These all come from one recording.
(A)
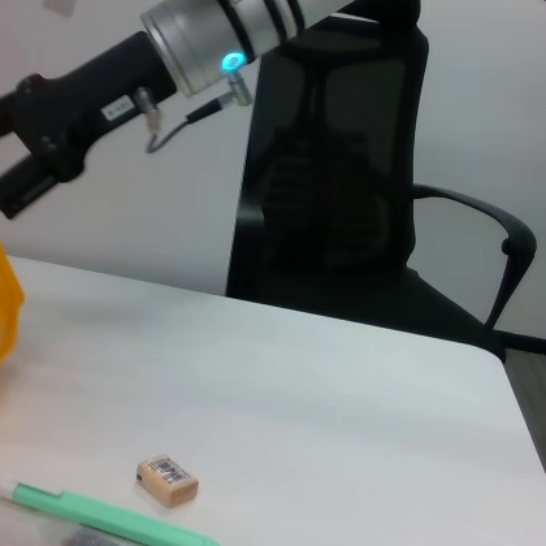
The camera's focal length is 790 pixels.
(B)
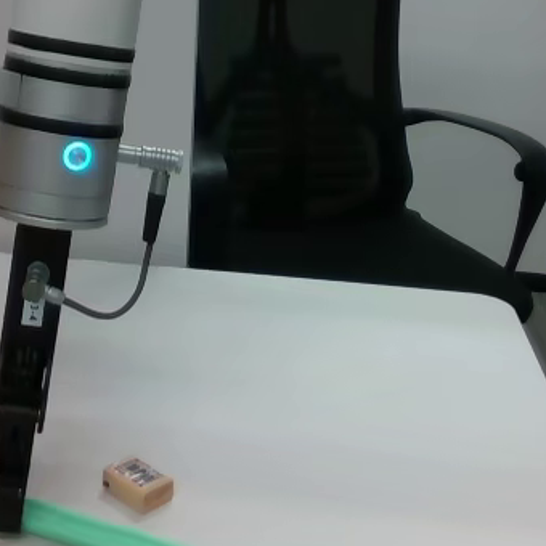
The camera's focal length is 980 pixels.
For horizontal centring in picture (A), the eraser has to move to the right.
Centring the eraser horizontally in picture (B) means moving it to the right.
